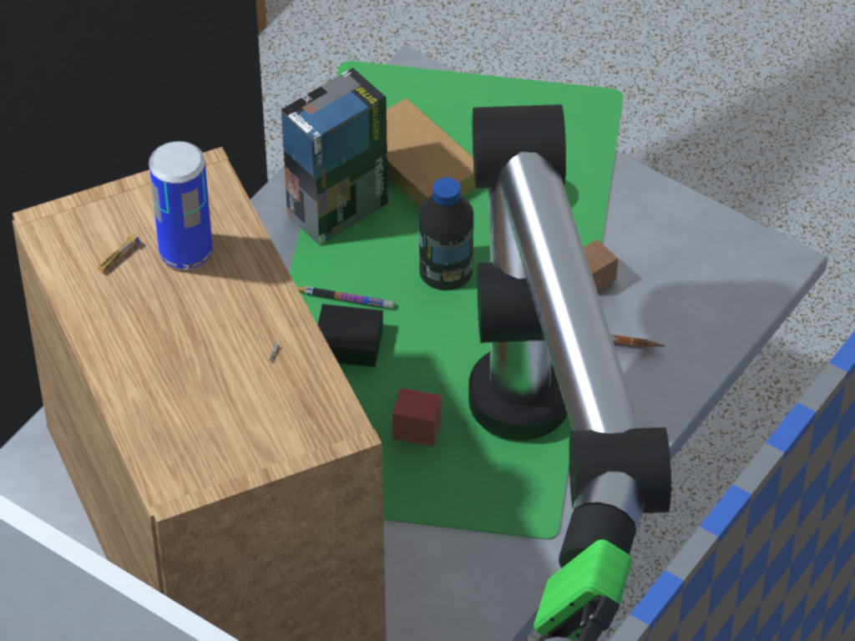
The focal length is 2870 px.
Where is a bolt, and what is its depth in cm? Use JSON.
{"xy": [120, 251], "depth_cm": 281.1}
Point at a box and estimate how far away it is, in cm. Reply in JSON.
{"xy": [351, 333], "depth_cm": 315.1}
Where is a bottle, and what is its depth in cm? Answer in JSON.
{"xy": [446, 237], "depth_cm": 315.8}
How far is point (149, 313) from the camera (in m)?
2.773
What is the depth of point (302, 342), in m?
2.750
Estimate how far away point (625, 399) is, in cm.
281.9
